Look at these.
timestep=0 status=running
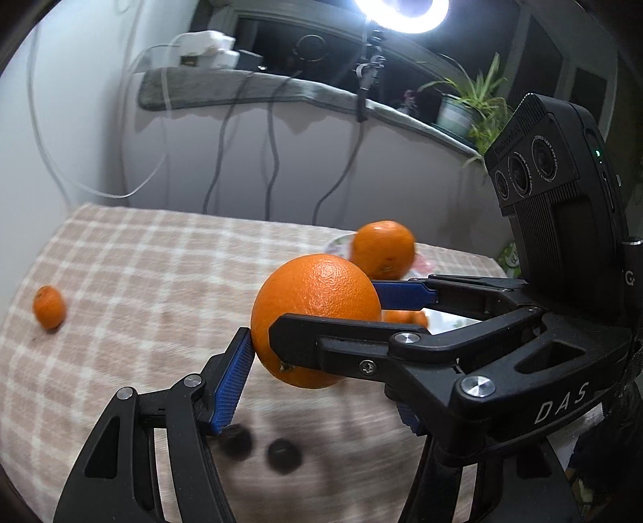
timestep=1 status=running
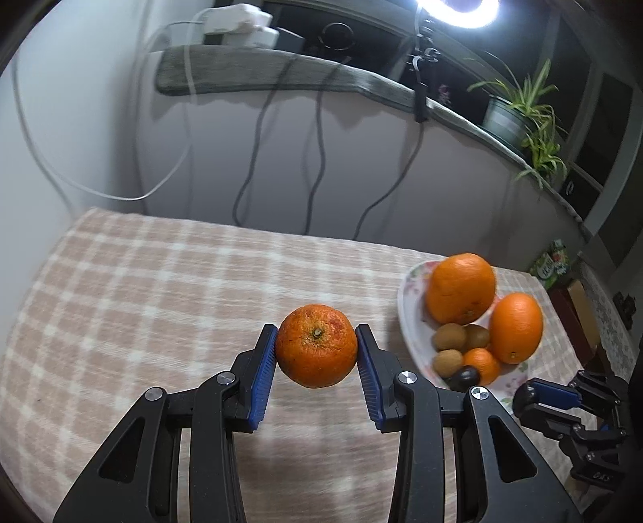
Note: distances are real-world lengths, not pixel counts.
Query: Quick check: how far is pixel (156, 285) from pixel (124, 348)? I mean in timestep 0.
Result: 0.073 m
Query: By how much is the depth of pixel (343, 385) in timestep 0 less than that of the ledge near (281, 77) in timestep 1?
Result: 0.086 m
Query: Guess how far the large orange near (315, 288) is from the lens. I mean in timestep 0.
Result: 0.101 m
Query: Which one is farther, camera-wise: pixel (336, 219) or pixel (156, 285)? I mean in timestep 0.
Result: Pixel (336, 219)
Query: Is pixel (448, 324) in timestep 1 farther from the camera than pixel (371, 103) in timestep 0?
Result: No
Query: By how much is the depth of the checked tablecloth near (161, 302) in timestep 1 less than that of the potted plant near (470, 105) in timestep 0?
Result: 0.257 m
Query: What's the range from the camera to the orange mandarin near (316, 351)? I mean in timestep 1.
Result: 0.097 m
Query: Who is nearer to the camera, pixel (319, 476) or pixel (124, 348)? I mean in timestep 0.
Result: Pixel (319, 476)
